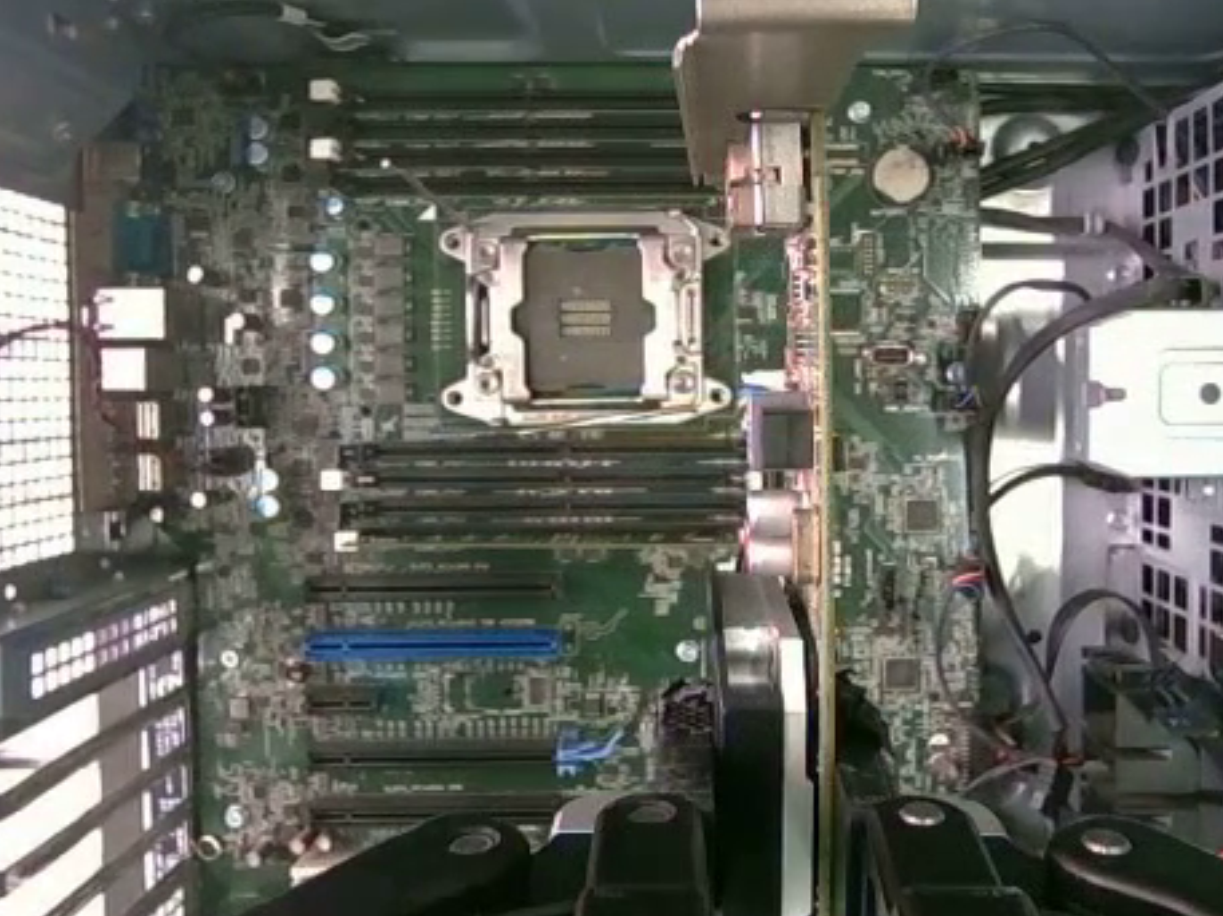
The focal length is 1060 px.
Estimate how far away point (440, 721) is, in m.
0.381
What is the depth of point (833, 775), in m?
0.128
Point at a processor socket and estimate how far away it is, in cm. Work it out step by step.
Position in the image: (582, 298)
Opposite edges: (468, 319), (703, 315)
Size in pixels = √((703 - 468)² + (319 - 315)²) = 235 px
Actual size ≈ 8.4 cm
Distance from the camera = focal length × actual size / size in pixels = 1060 × 8.4 / 235 = 37.9 cm
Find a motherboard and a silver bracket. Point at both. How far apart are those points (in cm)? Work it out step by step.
Motherboard: pixel (469, 349), depth ≈ 37.3 cm
Silver bracket: pixel (1194, 392), depth ≈ 30.4 cm
Offset in the image plane ≈ 22.7 cm
Depth offset = 37.3 - 30.4 = 6.9 cm
Total distance = √(offset in the image plane² + depth offset²) = √(22.7² + 6.9²) = 23.7 cm
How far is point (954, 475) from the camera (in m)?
0.385
